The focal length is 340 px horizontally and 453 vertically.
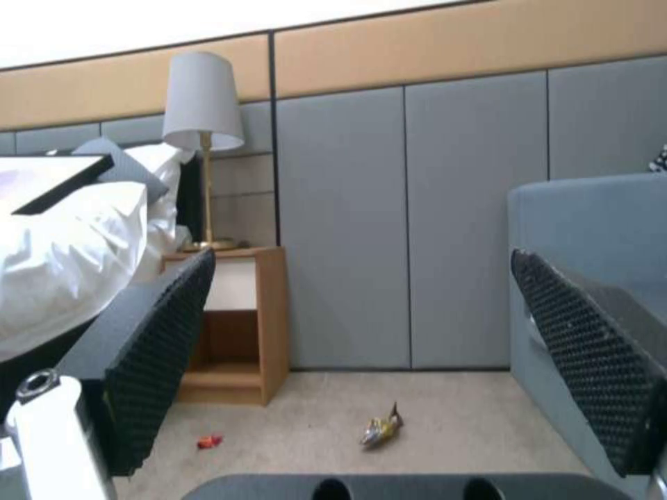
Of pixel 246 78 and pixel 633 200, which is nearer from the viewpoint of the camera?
pixel 633 200

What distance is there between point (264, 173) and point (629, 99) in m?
1.412

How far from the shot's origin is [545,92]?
1.258 meters

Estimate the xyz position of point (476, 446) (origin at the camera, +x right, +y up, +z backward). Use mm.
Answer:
(376, -390, -885)

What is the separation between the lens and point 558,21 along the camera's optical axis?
1237 mm

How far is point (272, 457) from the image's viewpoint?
0.908 m

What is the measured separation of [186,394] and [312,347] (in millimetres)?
531

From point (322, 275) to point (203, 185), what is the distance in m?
0.623

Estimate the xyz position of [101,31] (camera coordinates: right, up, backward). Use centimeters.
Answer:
(-109.6, 77.0, -157.7)

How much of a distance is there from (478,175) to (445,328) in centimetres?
48.3

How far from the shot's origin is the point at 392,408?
106.4cm

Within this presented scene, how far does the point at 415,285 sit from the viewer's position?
55.64 inches

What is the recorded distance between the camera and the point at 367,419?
106.4 centimetres

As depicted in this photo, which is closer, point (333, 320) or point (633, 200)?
point (633, 200)

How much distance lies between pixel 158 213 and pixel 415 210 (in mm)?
1011

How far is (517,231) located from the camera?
3.869ft

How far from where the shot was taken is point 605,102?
121.5 cm

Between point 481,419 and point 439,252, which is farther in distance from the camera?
point 439,252

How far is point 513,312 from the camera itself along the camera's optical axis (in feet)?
3.848

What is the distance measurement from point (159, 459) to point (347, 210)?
0.935m

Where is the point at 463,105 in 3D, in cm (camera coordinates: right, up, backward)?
(50.4, 42.4, -131.7)
